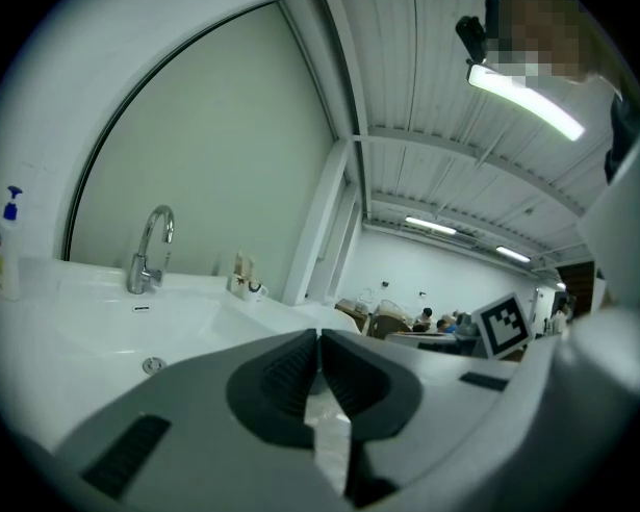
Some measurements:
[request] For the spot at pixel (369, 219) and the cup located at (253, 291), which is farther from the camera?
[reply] The spot at pixel (369, 219).
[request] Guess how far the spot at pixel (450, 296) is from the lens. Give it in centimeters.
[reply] Roughly 363.9 cm.
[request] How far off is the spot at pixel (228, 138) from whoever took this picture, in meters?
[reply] Roughly 0.582 m.
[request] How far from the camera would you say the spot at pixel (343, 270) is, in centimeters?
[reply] Roughly 326.0 cm.
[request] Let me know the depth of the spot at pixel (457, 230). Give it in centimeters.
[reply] Roughly 304.5 cm.
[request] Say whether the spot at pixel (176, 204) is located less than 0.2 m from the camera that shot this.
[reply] No.
